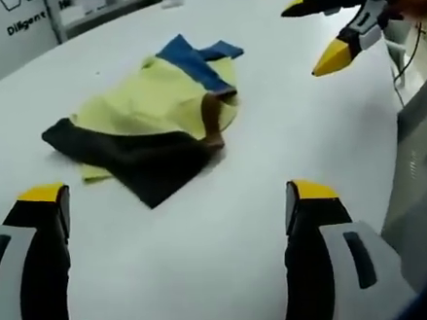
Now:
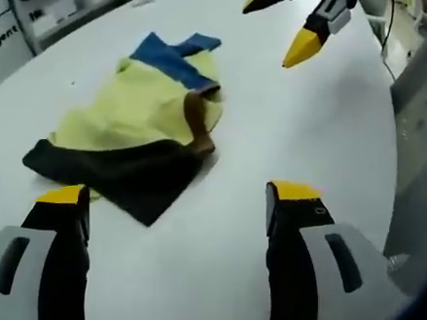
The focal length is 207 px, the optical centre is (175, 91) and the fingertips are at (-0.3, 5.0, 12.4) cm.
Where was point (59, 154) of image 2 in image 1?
[79, 133]
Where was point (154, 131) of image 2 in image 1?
[171, 124]
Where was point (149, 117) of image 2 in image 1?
[167, 112]
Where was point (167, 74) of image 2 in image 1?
[189, 75]
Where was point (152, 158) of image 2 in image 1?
[166, 147]
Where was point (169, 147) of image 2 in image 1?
[181, 139]
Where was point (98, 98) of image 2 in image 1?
[121, 89]
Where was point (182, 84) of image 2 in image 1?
[202, 85]
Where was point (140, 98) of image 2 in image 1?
[161, 94]
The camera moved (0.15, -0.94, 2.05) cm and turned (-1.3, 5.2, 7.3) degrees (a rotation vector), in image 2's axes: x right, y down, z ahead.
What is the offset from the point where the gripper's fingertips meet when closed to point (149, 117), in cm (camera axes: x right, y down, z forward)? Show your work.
In image 1: (167, 112)
Lens distortion: small
Without the rotation = (167, 112) rotated by (1.3, -5.2, -7.3) degrees = (151, 109)
Shift in y = 109 − 117 = -8 px, too small to triangulate
Depth ≈ 25.8 cm
Right of the camera = (x − centre x) × depth / focal length = (149 − 175) × 25.8 / 207 = -3.2 cm
Down from the camera = (y − centre y) × depth / focal length = (117 − 91) × 25.8 / 207 = 3.2 cm
From the fingertips = (right, down, depth) − fingertips = (-3.2, 3.2, 25.8) − (-0.3, 5.0, 12.4) = (-2.9, -1.8, 13.4) cm
Between the fingers? no
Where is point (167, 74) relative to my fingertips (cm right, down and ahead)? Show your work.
In image 1: (189, 75)
Lens distortion: small
Without the rotation = (189, 75) rotated by (1.3, -5.2, -7.3) degrees = (168, 70)
Shift in y = 70 − 74 = -4 px, too small to triangulate
Depth ≈ 34.5 cm
Right of the camera = (x − centre x) × depth / focal length = (167 − 175) × 34.5 / 207 = -1.3 cm
Down from the camera = (y − centre y) × depth / focal length = (74 − 91) × 34.5 / 207 = -2.8 cm
From the fingertips = (right, down, depth) − fingertips = (-1.3, -2.8, 34.5) − (-0.3, 5.0, 12.4) = (-1.0, -7.8, 22.1) cm
Between the fingers? no
